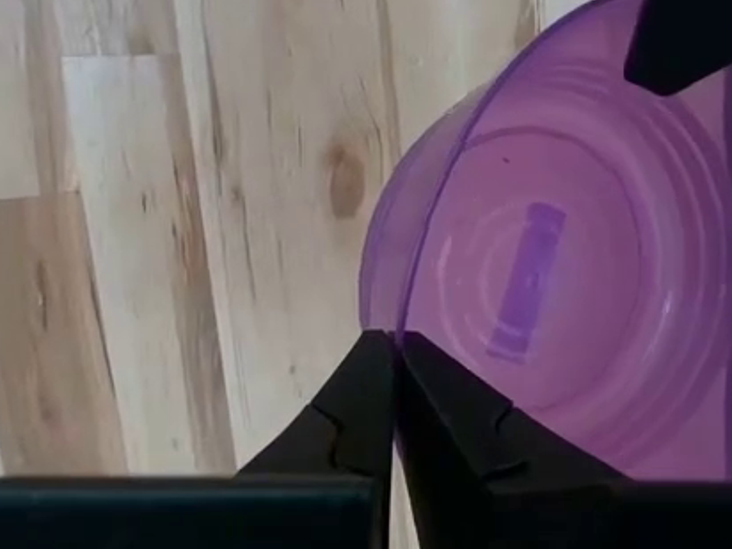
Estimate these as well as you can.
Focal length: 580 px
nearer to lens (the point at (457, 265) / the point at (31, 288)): The point at (457, 265)
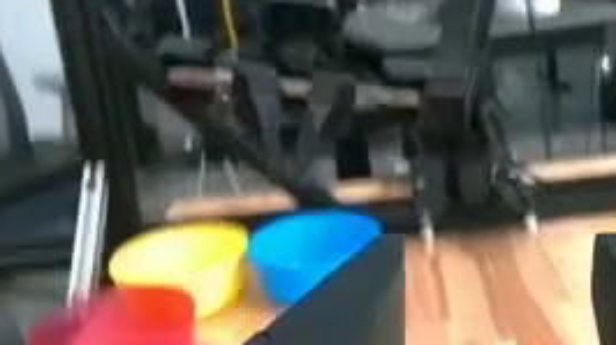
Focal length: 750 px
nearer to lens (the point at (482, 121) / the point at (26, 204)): The point at (482, 121)
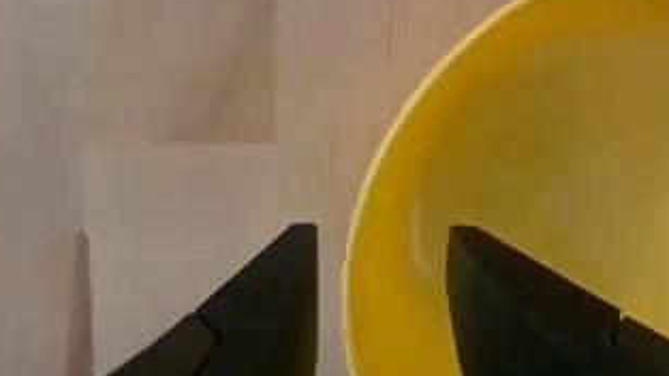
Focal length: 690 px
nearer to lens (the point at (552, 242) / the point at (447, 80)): The point at (447, 80)
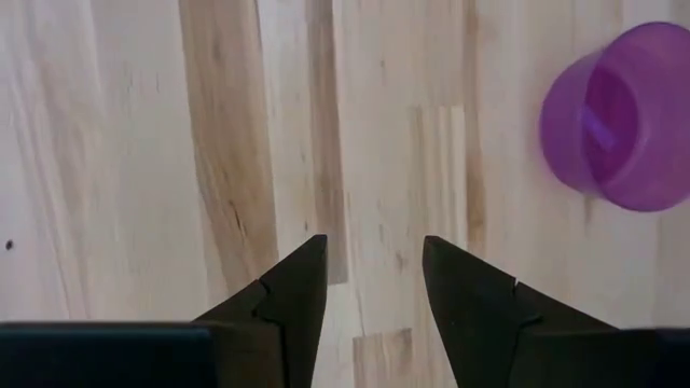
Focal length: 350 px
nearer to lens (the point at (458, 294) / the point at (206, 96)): The point at (458, 294)
